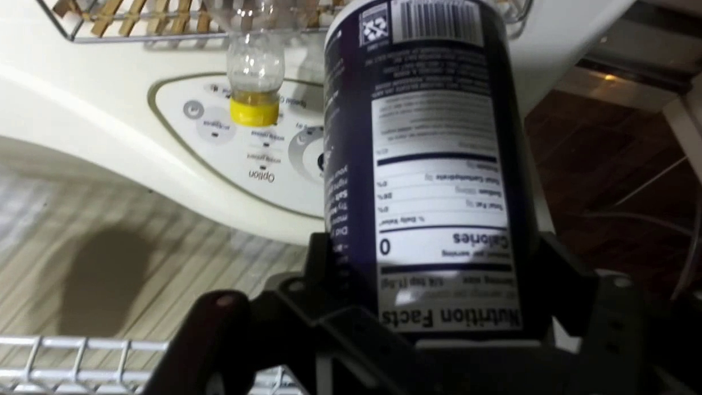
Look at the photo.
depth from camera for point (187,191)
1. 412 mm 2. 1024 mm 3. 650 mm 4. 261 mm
1. 412 mm

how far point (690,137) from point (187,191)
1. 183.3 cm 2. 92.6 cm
1. 183.3 cm

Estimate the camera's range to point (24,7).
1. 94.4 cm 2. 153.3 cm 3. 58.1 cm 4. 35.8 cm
4. 35.8 cm

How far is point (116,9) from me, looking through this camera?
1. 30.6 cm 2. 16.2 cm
1. 30.6 cm

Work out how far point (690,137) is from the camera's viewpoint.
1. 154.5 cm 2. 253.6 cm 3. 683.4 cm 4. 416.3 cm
1. 154.5 cm

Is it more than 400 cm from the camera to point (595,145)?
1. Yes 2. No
2. No

